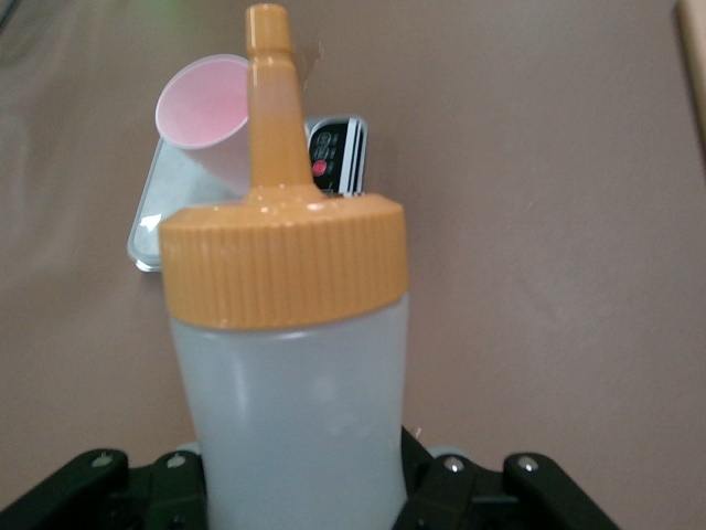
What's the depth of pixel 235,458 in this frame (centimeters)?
9.7 centimeters.
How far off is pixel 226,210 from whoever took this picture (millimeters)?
90 millimeters.
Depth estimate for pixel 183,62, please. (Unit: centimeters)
49.2 centimeters.
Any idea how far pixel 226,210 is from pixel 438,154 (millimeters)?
305 millimeters.
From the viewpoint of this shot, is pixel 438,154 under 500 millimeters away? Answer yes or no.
Yes.
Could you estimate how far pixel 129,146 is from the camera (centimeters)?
46.3 centimeters.
